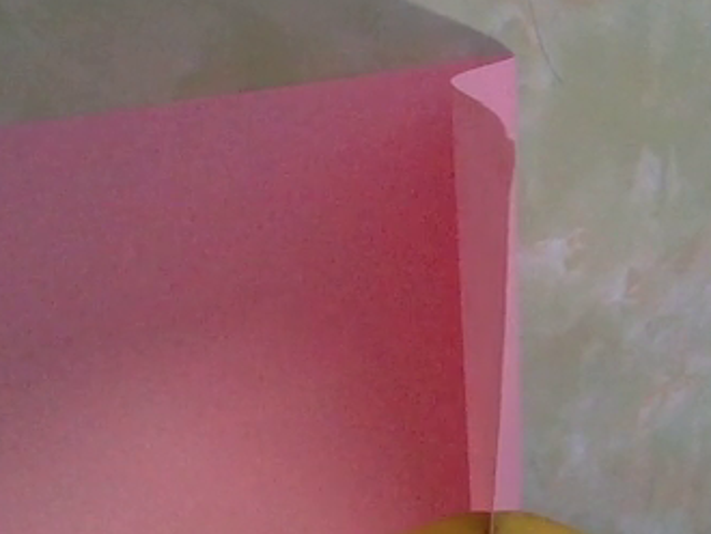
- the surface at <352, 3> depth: 125mm
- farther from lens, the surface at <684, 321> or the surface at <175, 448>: the surface at <684, 321>
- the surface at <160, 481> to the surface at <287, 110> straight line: 54mm
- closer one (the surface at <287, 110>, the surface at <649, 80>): the surface at <287, 110>
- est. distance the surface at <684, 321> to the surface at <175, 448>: 157mm
